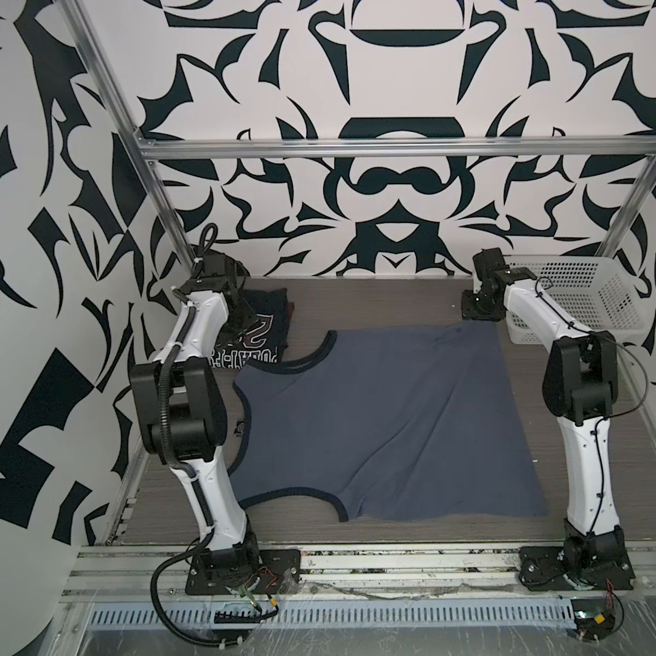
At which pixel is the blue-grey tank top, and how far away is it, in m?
(433, 423), 0.929 m
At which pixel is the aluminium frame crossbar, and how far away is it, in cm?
(335, 147), 97.3 cm
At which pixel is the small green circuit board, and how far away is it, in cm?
(593, 619), 71.1 cm
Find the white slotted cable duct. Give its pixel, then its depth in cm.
(353, 613), 71.4 cm
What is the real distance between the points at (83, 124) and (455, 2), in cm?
74.4
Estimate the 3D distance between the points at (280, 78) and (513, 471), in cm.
94.9
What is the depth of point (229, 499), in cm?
63.7
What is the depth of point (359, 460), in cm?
86.8
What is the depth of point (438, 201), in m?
1.086
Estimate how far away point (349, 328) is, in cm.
109.7
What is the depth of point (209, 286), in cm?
69.4
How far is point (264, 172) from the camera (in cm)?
101.9
